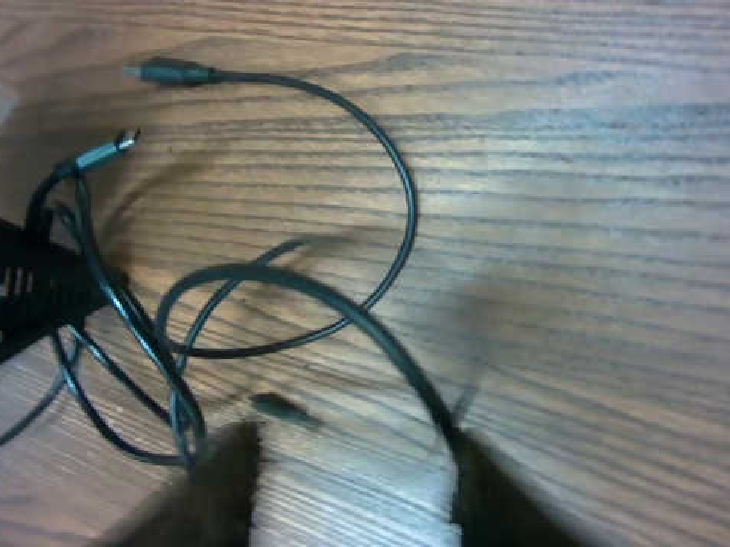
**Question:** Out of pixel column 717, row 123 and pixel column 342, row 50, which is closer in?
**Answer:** Pixel column 717, row 123.

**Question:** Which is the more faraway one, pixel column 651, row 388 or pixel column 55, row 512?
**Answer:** Pixel column 55, row 512.

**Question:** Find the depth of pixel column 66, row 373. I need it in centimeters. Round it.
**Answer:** 28 cm.

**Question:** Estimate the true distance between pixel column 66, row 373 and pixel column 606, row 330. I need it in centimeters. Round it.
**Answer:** 28 cm.

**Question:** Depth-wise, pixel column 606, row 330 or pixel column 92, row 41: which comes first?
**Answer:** Pixel column 606, row 330.

